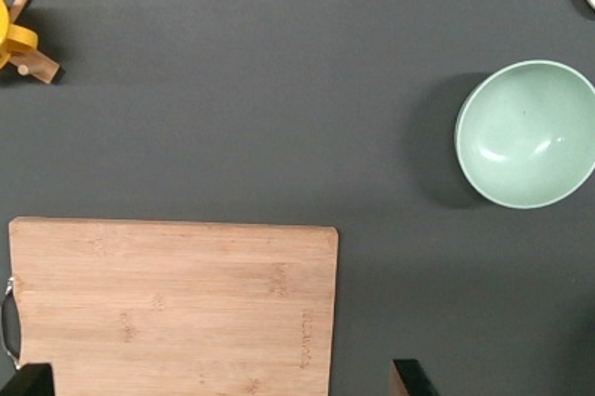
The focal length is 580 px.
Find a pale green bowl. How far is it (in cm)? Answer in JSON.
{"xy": [531, 126], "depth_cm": 55.5}
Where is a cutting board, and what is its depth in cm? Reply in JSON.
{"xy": [172, 327], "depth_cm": 59.8}
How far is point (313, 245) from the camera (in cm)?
57.9
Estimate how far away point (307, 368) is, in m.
0.608
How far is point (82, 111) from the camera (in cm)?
56.4
